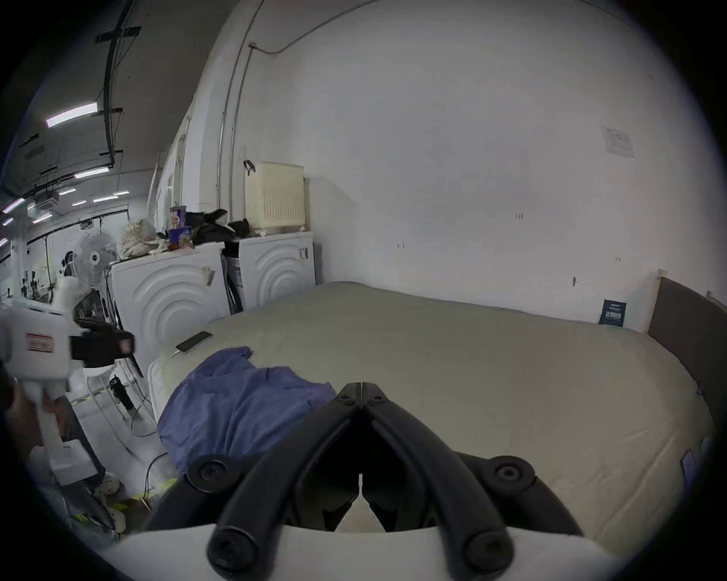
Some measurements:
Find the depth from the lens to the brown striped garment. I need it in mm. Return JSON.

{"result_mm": null}

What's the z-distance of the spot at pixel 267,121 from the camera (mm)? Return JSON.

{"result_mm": 1566}

